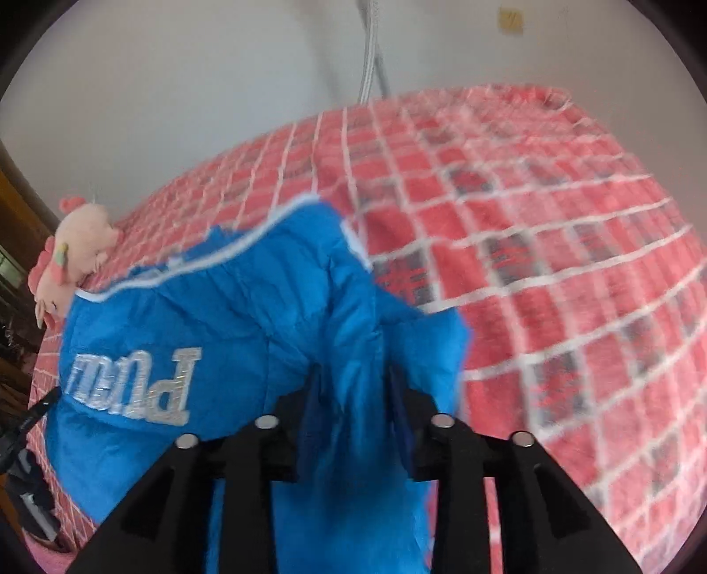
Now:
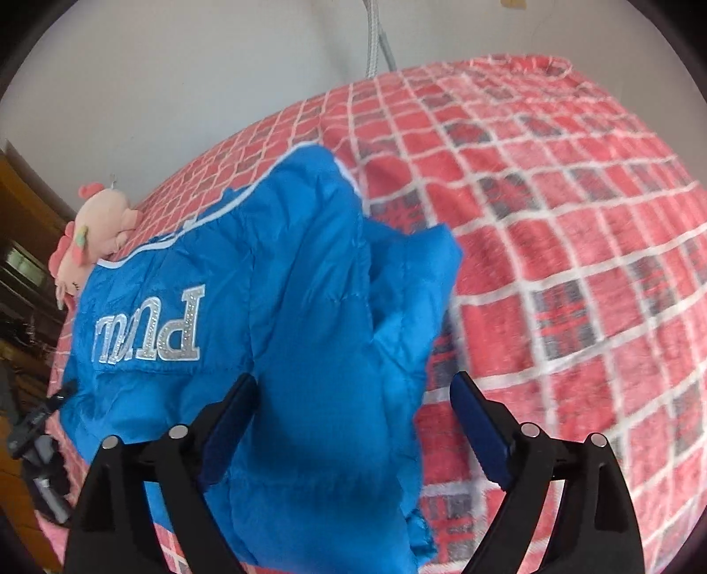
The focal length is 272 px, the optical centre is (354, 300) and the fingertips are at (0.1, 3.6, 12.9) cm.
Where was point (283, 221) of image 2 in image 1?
[296, 306]
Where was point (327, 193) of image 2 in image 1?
[340, 278]
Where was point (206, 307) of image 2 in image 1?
[203, 374]
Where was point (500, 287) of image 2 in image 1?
[501, 361]
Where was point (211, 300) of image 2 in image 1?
[209, 367]
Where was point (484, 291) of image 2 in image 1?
[486, 364]
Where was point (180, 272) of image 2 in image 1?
[171, 327]
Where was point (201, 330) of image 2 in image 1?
[196, 396]
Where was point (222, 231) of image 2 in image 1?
[216, 286]
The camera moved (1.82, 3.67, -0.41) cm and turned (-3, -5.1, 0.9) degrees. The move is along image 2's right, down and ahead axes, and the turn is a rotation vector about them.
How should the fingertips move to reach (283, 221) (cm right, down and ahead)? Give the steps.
Match in image 1: (296, 306)
Lens distortion: small
Corrected for the turn = (296, 306) rotated by (3, 5.1, -0.9) degrees = (321, 292)
Parallax in y = 292 - 221 = 71 px
Pixels from centre = 292 - 300 = -8 px
Depth = (focal length * move down - pixels from centre * move ahead) / parallax = (272 * 3.67 - (-8) * (-0.41)) / 71 = (998.24 - 3.28) / 71 = 994.96 / 71 = 14.0 cm
Right of the camera ~ -3.8 cm
Down from the camera ~ -4.3 cm
From the fingertips = (right, down, depth) - fingertips = (-3.8, -4.3, 14.0) - (0.1, 3.6, 12.9) = (-3.9, -7.9, 1.1) cm
If I closed now, would that point be between the fingertips? no
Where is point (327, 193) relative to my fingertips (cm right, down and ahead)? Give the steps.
Match in image 1: (340, 278)
Lens distortion: too large to triangulate
Depth by eye ~ 14.3 cm
Right of the camera ~ -1.5 cm
Down from the camera ~ -6.0 cm
From the fingertips = (right, down, depth) - fingertips = (-1.5, -6.0, 14.3) - (0.1, 3.6, 12.9) = (-1.6, -9.6, 1.4) cm
If I closed now, would that point be between the fingertips? no
